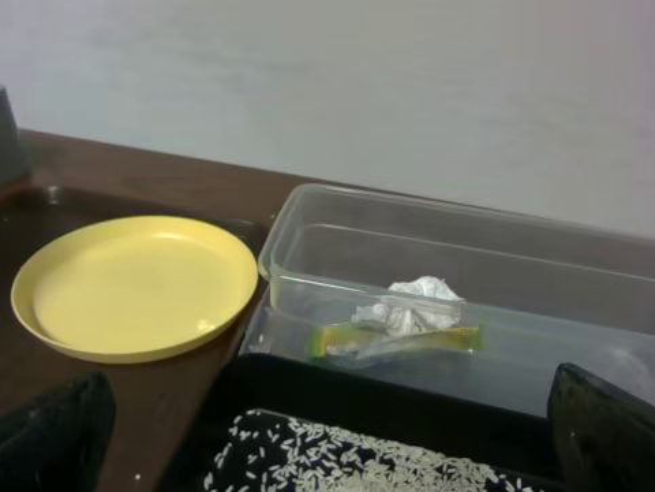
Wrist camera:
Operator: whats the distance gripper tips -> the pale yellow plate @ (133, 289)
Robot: 31.4 centimetres.
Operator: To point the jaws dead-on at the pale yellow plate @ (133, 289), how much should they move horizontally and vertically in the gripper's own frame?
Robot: 15.9 centimetres left and 11.5 centimetres down.
